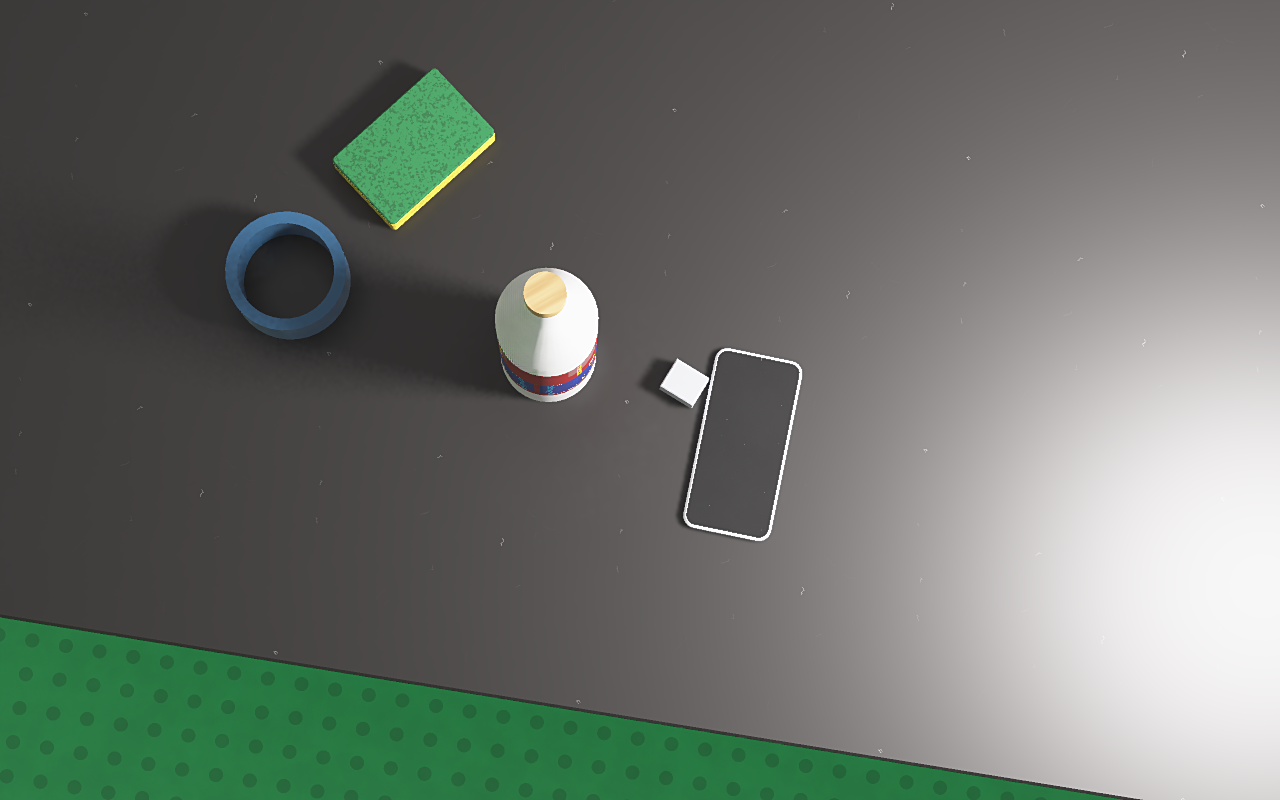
range to the sponge at (414, 148) (m):
2.2
depth of the phone at (742, 444) (m):
2.2
the bottle at (547, 334) depth (m):
2.0
the block at (684, 383) range from camera (m):
2.2
the spot at (735, 506) distance from viewpoint (m):
2.2
depth of the spot at (723, 434) (m):
2.2
camera-to-spot at (552, 291) distance (m):
2.0
